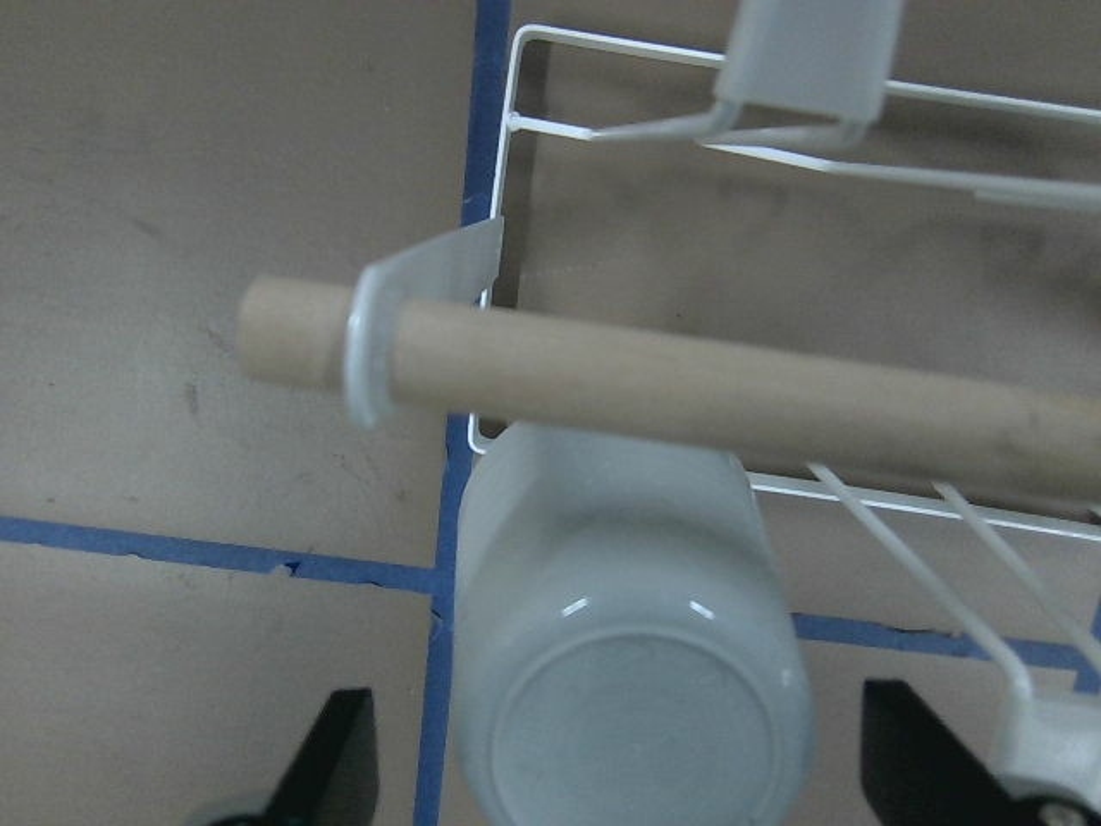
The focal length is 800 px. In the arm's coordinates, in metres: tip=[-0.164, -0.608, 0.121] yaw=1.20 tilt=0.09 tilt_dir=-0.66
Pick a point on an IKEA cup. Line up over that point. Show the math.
IKEA cup: at (630, 689)
Spot straight below the gripper: (613, 704)
Offset right in the picture ≈ 0.001 m
Offset up in the picture ≈ 0.024 m
Picture right, in the arm's axes = (cos(yaw), sin(yaw)) = (cos(1.20), sin(1.20)) = (0.362, 0.932)
Picture up, in the arm's axes = (-sin(yaw), cos(yaw)) = (-0.932, 0.362)
Move = offset right × picture right + offset up × picture up = 0.001 × (0.362, 0.932) + 0.024 × (-0.932, 0.362) = (-0.022, 0.010) m
Target = tip + move = (-0.164, -0.608) + (-0.022, 0.010) = (-0.186, -0.598) m
Length of the move = √((-0.022)² + 0.010²) = 0.024 m
Lined up before the move (within 0.02 m)? 0.024 ≥ 0.02, so no
